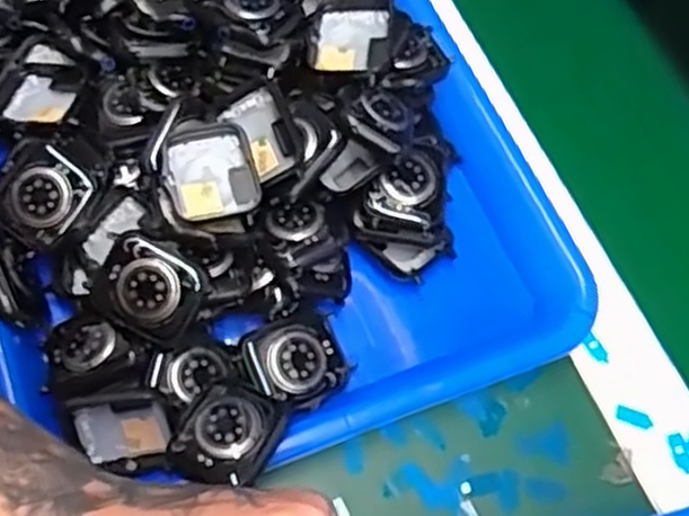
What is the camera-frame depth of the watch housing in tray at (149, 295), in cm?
32.6
